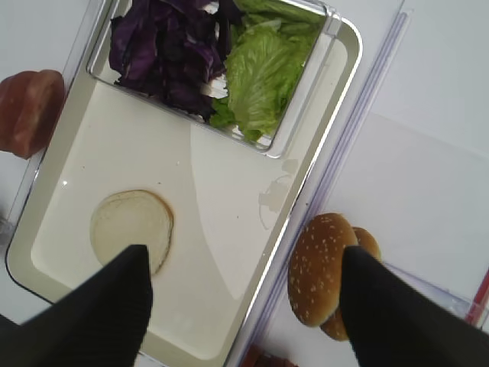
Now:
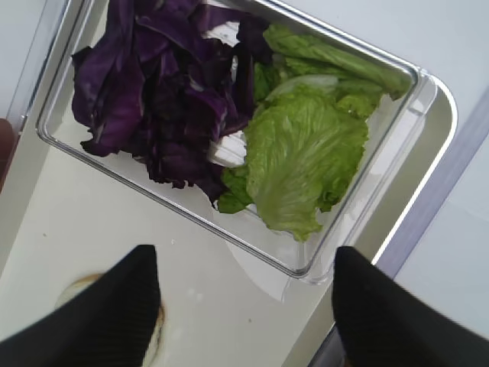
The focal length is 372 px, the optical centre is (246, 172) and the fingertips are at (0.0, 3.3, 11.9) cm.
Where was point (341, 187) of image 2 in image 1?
[290, 92]
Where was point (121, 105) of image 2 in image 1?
[141, 50]
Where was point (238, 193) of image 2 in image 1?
[223, 114]
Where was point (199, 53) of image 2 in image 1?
[192, 15]
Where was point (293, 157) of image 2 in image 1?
[255, 72]
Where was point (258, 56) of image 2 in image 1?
[232, 21]
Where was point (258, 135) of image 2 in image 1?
[234, 66]
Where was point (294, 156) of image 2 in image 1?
[256, 70]
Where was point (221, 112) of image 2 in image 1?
[209, 60]
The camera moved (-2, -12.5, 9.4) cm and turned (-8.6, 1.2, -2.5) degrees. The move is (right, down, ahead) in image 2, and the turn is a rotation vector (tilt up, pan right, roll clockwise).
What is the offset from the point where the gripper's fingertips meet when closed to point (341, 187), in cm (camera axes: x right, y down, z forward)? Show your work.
Match in image 1: (290, 92)
Lens distortion: small
Corrected for the turn = (290, 92) rotated by (8.6, -1.2, 2.5) degrees = (289, 33)
Parallax in y = 33 - 187 = -154 px
Pixels from centre = 33 - 172 = -139 px
Depth = (focal length * move down - pixels from centre * move ahead) / parallax = (372 * (-12.5) - (-139) * 9.4) / (-154) = (-4650 - (-1306.6)) / (-154) = -3343.4 / (-154) = 21.7 cm
Right of the camera = (x - centre x) * depth / focal length = (341 - 246) * 21.7 / 372 = 5.5 cm
Down from the camera = (y - centre y) * depth / focal length = (187 - 172) * 21.7 / 372 = 0.9 cm
From the fingertips = (right, down, depth) - fingertips = (5.5, 0.9, 21.7) - (0.0, 3.3, 11.9) = (5.5, -2.4, 9.8) cm
Between the fingers? no
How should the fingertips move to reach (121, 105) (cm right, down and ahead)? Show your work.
Match in image 1: (141, 50)
Lens distortion: small
Corrected for the turn = (141, 50) rotated by (8.6, -1.2, 2.5) degrees = (132, -22)
Parallax in y = -22 - 105 = -127 px
Pixels from centre = -22 - 172 = -194 px
Depth = (focal length * move down - pixels from centre * move ahead) / parallax = (372 * (-12.5) - (-194) * 9.4) / (-127) = (-4650 - (-1823.6)) / (-127) = -2826.4 / (-127) = 22.3 cm
Right of the camera = (x - centre x) * depth / focal length = (121 - 246) * 22.3 / 372 = -7.5 cm
Down from the camera = (y - centre y) * depth / focal length = (105 - 172) * 22.3 / 372 = -4.0 cm
From the fingertips = (right, down, depth) - fingertips = (-7.5, -4.0, 22.3) - (0.0, 3.3, 11.9) = (-7.5, -7.3, 10.4) cm
Between the fingers? no
